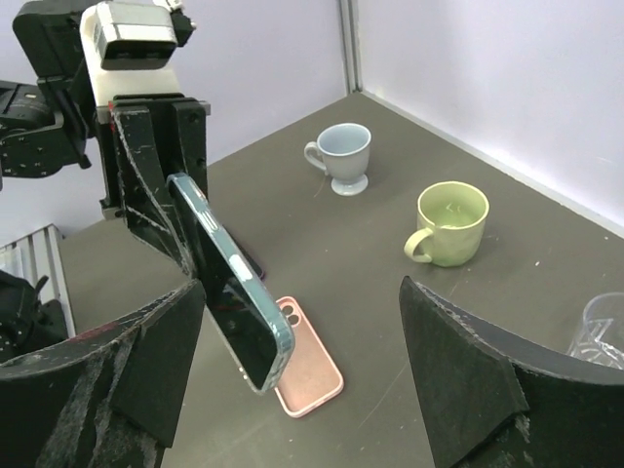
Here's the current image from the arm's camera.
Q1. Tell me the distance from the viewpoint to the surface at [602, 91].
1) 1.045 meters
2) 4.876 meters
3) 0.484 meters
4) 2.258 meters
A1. 3

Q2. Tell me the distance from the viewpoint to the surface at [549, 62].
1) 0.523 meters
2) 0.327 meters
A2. 1

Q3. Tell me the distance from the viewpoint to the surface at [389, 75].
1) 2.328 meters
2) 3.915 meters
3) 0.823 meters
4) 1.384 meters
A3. 3

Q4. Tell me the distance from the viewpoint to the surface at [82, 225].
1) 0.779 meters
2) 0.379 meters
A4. 1

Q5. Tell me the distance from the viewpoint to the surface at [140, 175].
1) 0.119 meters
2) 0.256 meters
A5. 2

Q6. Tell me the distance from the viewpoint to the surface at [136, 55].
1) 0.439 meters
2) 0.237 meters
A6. 2

